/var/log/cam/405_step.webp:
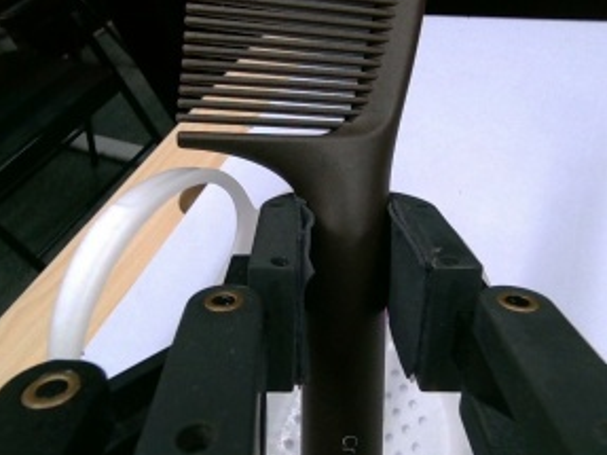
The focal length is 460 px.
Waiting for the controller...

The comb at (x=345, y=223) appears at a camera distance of 99 mm.
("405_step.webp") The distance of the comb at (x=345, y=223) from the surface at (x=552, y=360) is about 50 mm.
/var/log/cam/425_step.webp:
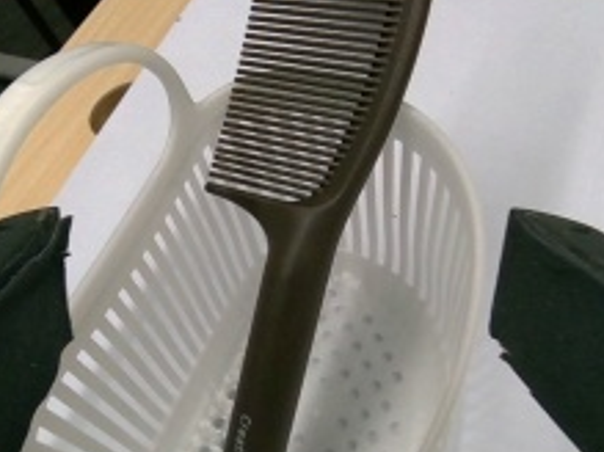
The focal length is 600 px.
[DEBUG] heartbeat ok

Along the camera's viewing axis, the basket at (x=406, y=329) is 222 mm out.
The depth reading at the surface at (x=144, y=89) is 336 mm.
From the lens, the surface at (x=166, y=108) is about 324 mm away.
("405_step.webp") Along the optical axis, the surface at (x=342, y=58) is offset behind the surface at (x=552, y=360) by 41 mm.
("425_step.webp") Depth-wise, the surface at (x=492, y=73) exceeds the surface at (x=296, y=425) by 93 mm.
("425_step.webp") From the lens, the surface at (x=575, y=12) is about 319 mm away.
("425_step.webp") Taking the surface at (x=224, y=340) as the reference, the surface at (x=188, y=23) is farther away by 150 mm.
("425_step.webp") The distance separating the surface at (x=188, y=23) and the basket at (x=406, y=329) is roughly 243 mm.
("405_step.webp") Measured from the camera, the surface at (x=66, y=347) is 101 mm away.
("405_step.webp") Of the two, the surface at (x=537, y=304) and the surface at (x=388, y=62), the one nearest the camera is the surface at (x=537, y=304).
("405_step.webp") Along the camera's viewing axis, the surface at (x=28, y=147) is 899 mm out.
